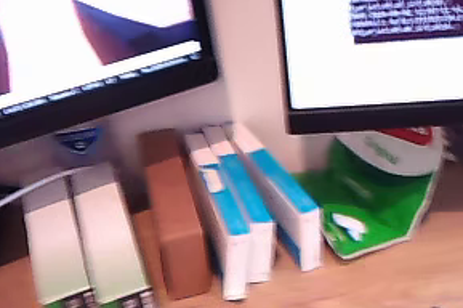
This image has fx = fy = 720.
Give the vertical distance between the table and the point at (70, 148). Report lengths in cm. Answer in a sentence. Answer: Its height is 6.2 centimetres.
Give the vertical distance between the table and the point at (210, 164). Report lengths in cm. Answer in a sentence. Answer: It's 5.2 centimetres up.
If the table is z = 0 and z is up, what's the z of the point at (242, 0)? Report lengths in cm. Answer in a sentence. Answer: Its height is 16.3 centimetres.
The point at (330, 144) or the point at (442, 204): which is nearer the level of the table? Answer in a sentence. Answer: The point at (442, 204) is lower.
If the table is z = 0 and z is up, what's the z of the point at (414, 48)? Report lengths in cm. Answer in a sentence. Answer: It's 16.5 centimetres up.
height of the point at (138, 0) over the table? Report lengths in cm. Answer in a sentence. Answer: It's 19.4 centimetres up.
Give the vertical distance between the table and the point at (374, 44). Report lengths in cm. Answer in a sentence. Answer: It's 16.9 centimetres up.
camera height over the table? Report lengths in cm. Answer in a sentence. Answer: The camera is at 35.3 centimetres.
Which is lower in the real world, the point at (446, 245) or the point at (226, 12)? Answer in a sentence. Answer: It's the point at (446, 245).
